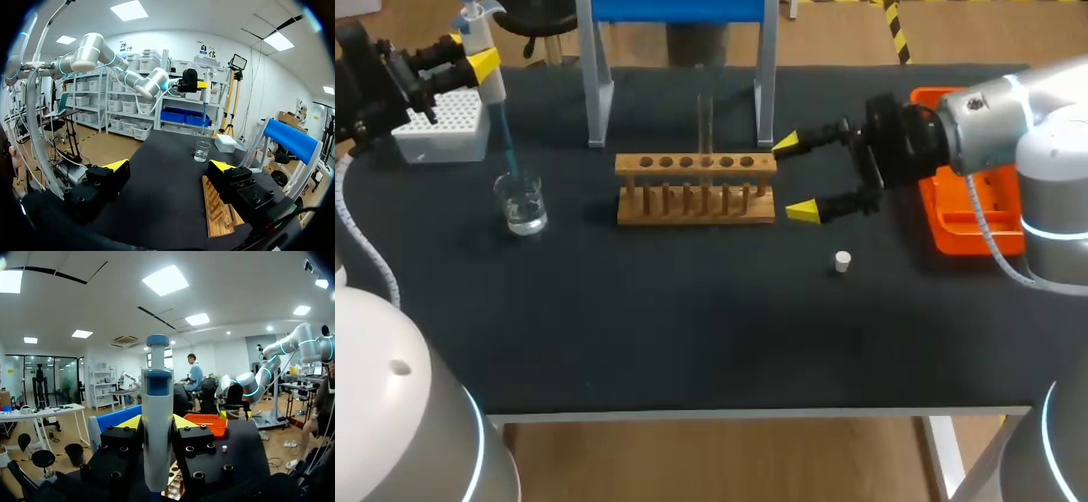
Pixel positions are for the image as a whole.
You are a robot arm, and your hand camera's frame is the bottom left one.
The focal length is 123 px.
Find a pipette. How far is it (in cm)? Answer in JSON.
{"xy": [157, 399], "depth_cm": 7.7}
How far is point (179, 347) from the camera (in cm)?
583.4
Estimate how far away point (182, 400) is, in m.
2.010
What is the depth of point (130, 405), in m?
4.576
